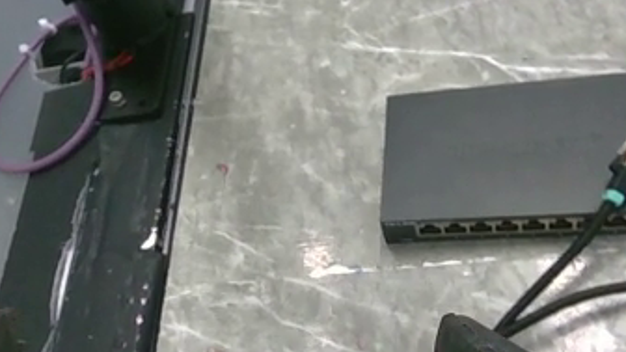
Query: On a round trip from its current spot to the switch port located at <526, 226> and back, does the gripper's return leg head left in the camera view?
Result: Yes
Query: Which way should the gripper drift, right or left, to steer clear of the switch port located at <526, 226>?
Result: Left
